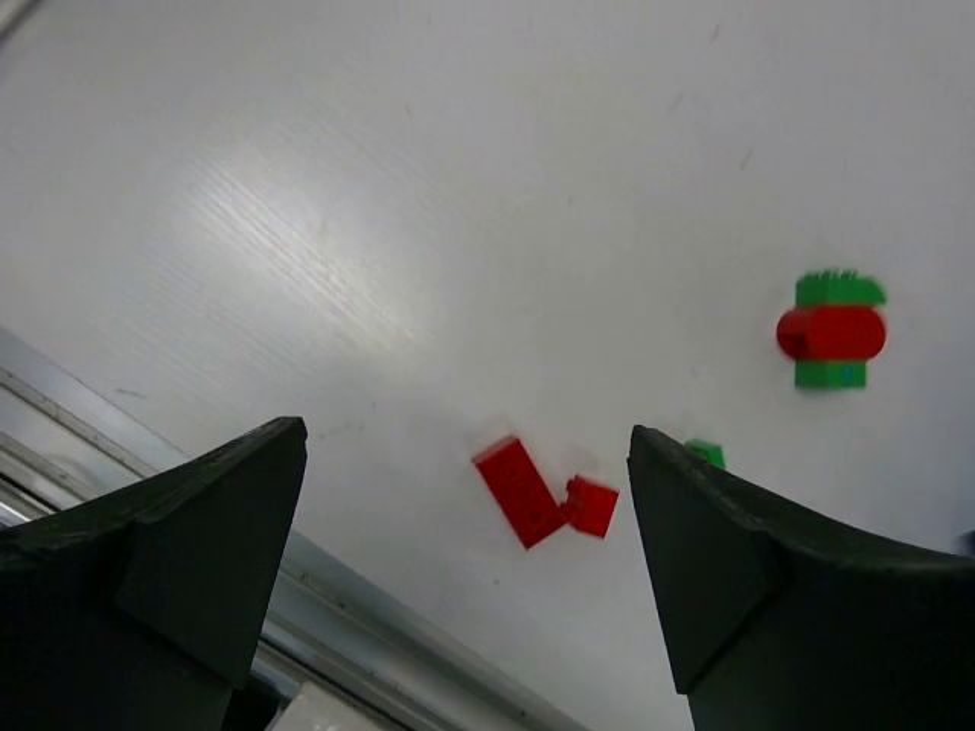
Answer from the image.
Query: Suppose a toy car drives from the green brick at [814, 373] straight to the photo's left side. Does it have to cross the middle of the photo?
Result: yes
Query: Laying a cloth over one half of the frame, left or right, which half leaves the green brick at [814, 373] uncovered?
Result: left
